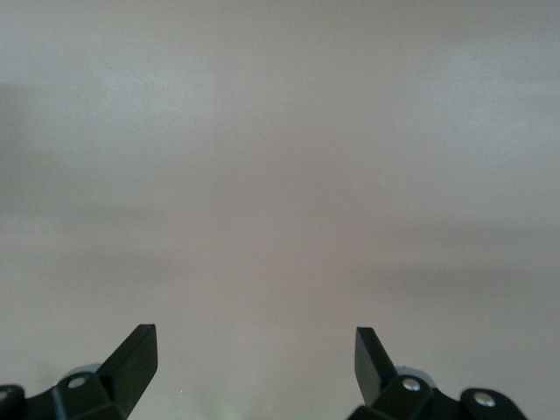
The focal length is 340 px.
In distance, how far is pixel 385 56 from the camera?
492 millimetres

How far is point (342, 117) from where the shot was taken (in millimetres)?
514

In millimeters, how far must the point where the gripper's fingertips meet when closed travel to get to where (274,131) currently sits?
406

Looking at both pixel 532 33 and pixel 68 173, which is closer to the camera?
pixel 532 33

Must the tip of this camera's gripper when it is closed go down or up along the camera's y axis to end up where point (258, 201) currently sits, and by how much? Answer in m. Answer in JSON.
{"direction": "up", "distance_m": 0.075}

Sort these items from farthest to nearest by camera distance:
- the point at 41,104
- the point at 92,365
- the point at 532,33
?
the point at 92,365
the point at 41,104
the point at 532,33

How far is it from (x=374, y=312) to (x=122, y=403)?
1.685 ft

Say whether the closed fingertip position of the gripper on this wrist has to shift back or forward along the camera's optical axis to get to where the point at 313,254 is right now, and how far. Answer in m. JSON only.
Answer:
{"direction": "forward", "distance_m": 0.398}

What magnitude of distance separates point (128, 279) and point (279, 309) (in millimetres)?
272

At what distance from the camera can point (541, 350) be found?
566 mm

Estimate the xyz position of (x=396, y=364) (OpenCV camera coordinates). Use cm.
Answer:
(20.1, 26.9, 59.1)

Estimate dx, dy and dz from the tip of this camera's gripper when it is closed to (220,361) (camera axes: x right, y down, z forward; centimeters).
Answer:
(-10.3, 21.5, 45.1)

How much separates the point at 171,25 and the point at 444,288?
597 millimetres

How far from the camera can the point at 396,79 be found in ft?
1.63

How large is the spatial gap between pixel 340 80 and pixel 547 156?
331 millimetres

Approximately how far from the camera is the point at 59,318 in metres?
0.62

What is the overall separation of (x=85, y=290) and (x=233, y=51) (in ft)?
1.60

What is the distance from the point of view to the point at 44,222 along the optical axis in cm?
58.5

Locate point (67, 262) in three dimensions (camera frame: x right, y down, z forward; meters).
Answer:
(-0.381, 0.090, 0.597)

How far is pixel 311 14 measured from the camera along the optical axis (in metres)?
0.49

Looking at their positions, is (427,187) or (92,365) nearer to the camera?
(427,187)

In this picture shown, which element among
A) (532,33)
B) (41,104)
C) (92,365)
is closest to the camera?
(532,33)

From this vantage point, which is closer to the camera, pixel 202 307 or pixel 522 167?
pixel 522 167

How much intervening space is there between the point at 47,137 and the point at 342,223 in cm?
50.4

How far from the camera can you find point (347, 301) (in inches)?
22.57

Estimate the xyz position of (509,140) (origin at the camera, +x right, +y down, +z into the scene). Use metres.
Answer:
(0.341, -0.106, 0.503)

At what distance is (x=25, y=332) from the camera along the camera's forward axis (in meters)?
0.63
